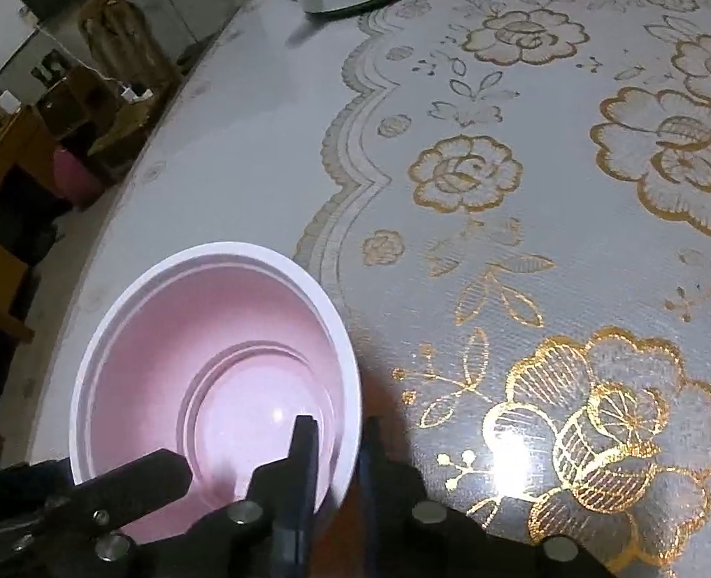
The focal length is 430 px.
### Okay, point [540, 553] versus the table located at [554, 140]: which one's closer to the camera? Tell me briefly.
Point [540, 553] is closest.

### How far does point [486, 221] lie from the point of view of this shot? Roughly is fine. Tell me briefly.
Looks like 182 mm.

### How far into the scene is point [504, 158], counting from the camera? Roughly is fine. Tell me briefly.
196 mm.

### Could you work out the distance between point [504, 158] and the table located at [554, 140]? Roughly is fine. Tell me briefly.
Around 29 mm.

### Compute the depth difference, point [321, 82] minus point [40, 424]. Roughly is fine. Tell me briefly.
Just about 68 mm.

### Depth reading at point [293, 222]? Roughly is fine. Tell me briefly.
225 mm.

